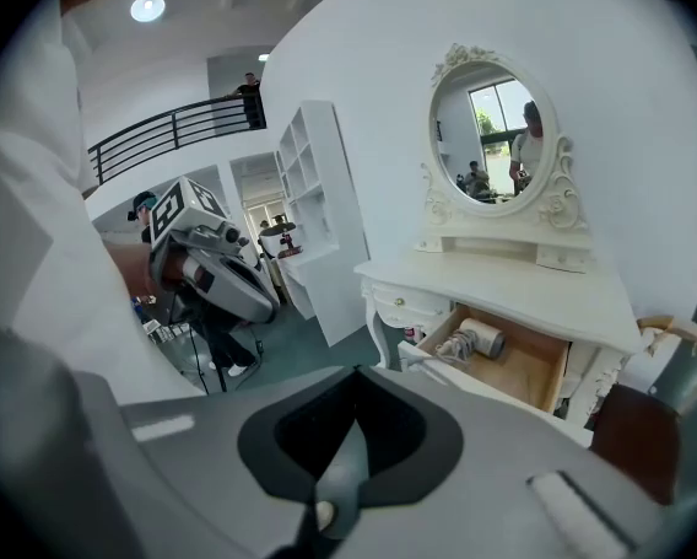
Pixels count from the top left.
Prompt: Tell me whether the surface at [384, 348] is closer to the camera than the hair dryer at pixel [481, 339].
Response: No.

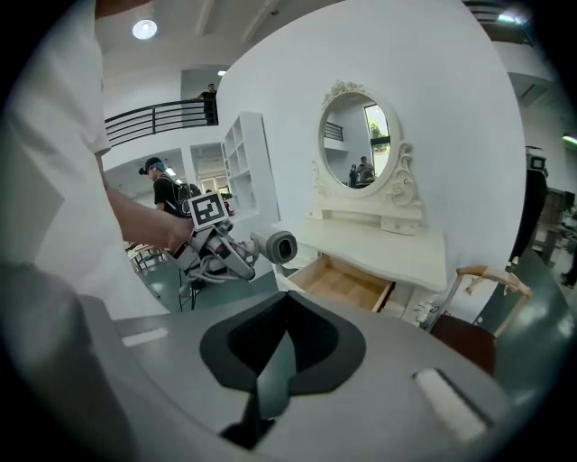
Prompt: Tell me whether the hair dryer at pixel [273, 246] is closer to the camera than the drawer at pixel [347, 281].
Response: Yes.

